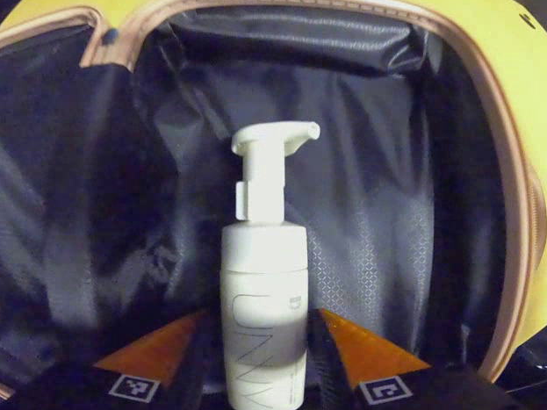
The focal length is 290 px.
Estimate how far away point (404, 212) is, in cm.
16.4
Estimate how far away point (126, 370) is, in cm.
6.9
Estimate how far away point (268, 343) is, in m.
0.103
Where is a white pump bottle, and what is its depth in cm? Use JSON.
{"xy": [263, 276], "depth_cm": 10.7}
